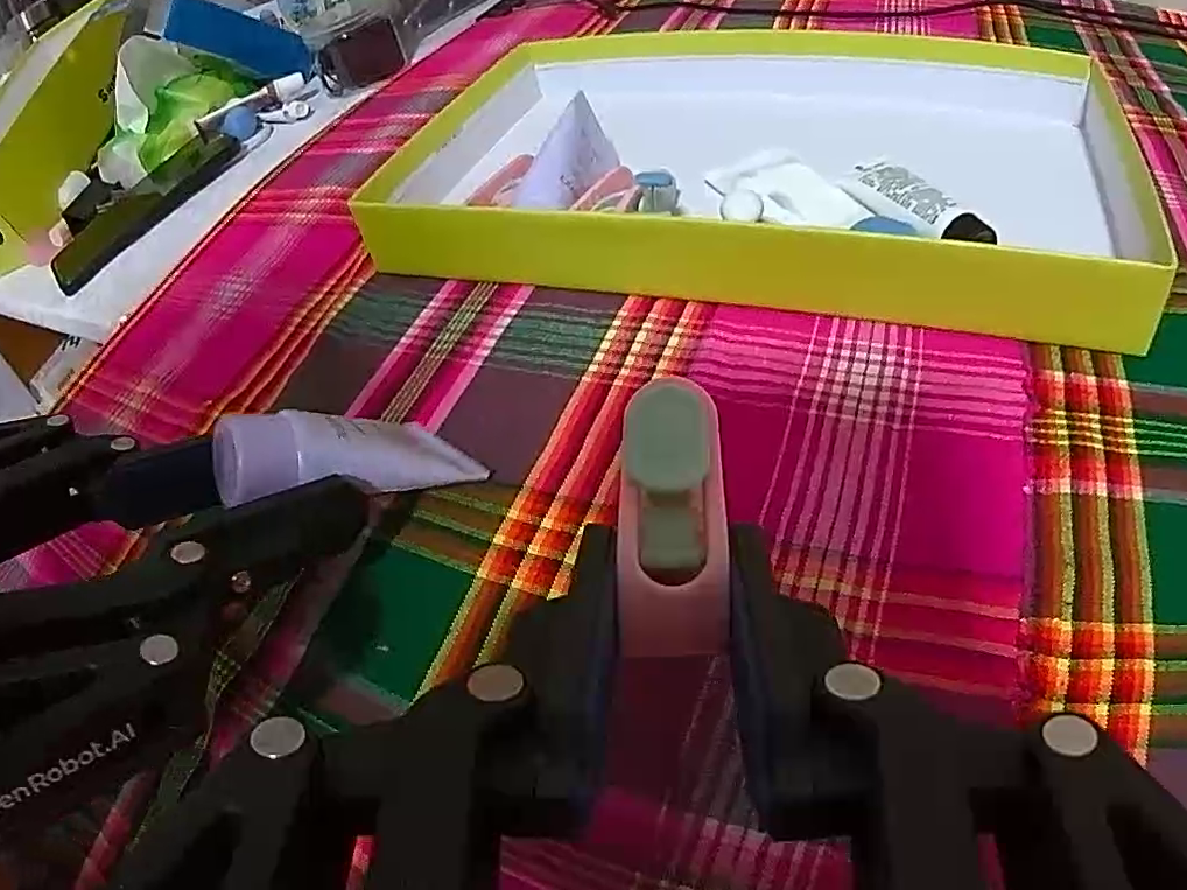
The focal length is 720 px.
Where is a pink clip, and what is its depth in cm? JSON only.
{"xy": [676, 597], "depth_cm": 10.7}
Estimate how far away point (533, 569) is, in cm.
16.8
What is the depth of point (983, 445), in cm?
17.2
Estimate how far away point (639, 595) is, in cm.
10.7
